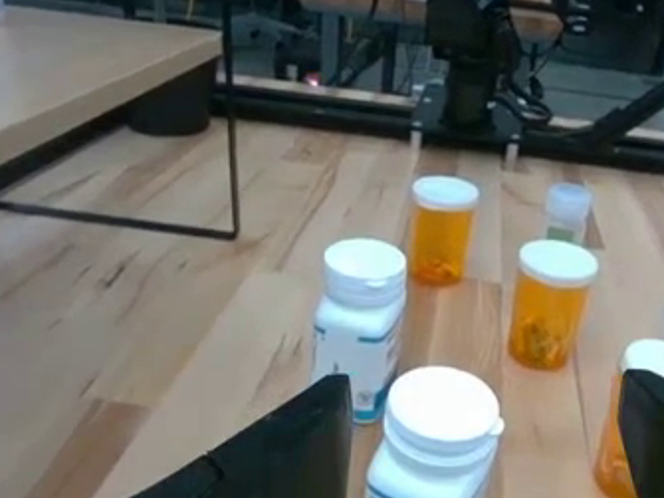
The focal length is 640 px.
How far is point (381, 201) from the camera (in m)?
0.579
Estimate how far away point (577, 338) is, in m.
0.421
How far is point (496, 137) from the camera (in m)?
0.714
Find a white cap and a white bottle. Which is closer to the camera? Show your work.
White cap: at (553, 262), depth ≈ 36.1 cm
White bottle: at (444, 425), depth ≈ 21.2 cm
Comparison: 21.2 < 36.1
Closer to the camera: white bottle
